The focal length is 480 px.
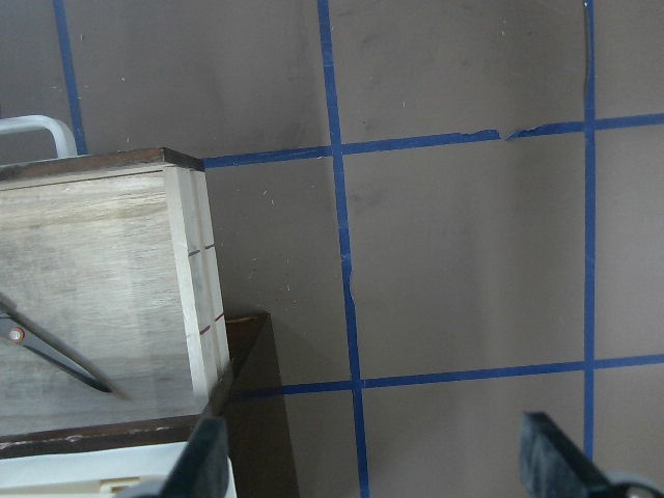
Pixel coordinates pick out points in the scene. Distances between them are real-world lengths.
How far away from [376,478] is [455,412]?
4.46 inches

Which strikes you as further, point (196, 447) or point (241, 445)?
point (241, 445)

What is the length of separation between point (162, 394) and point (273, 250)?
0.557 ft

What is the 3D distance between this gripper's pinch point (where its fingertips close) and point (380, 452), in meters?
0.387

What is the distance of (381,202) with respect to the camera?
0.465 m

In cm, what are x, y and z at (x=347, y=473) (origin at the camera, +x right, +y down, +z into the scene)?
(1.5, 23.8, 51.7)

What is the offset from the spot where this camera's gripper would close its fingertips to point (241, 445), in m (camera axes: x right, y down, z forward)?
(-0.077, 0.079, 0.179)

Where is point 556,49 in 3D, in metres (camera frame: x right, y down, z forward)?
(0.203, -0.185, 0.437)

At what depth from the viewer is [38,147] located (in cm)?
46.0

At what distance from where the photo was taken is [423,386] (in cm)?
49.8

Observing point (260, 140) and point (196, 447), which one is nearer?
point (196, 447)

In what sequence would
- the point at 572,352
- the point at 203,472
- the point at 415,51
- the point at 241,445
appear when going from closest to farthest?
the point at 203,472, the point at 241,445, the point at 415,51, the point at 572,352

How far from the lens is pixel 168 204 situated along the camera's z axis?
1.042 ft

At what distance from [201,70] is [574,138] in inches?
13.90

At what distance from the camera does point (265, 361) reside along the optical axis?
1.469 feet

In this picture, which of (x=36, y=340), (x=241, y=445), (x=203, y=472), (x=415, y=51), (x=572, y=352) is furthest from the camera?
(x=572, y=352)

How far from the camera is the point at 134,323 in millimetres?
362

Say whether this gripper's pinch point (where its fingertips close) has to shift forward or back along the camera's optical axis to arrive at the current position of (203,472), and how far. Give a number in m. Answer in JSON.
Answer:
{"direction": "back", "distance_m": 0.041}

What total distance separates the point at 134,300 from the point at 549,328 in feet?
1.277

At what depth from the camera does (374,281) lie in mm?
479

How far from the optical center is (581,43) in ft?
1.431

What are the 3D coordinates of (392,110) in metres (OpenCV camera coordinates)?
(0.055, -0.132, 0.449)

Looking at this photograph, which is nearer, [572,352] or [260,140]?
[260,140]

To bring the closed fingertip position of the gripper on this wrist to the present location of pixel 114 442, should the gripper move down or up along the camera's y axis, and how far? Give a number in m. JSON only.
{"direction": "down", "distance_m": 0.064}

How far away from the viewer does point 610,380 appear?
494 mm

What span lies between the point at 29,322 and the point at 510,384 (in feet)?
1.451

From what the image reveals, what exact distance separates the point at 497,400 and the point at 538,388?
0.044 m
